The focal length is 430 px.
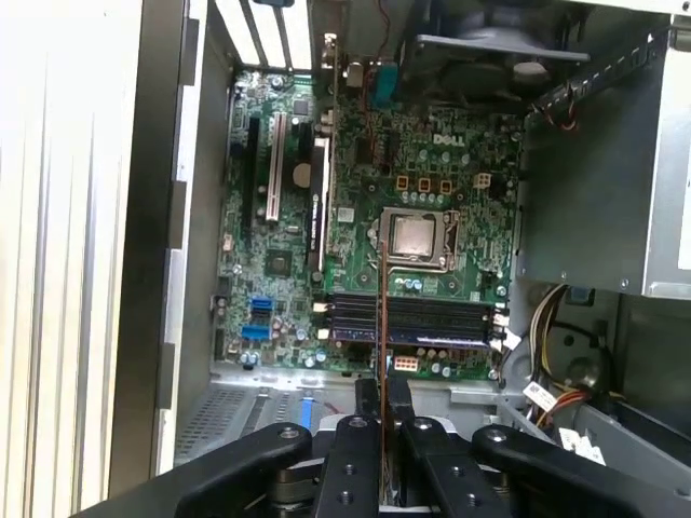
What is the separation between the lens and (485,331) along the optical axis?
1.172ft

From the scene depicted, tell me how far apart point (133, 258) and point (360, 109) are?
22.9 centimetres

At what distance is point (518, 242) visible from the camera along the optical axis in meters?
0.370

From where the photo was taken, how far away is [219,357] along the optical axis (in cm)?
35.3

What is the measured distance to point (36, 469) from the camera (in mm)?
363

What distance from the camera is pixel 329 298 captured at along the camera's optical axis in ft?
1.143

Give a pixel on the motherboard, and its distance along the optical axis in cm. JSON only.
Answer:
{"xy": [432, 183], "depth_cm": 35.8}

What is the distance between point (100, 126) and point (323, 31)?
209 mm

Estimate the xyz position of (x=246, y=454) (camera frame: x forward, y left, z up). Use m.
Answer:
(0.097, 0.023, -0.044)

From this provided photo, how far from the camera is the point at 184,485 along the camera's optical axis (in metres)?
0.084

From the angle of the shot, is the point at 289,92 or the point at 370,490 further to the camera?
the point at 289,92

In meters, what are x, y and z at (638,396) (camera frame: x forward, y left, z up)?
(0.343, -0.238, -0.108)

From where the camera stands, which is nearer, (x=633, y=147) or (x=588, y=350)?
(x=633, y=147)

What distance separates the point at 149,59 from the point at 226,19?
10.9 cm

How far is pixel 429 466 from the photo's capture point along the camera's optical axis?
9.2 centimetres

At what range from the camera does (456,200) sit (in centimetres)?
36.0

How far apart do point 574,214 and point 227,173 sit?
0.869ft
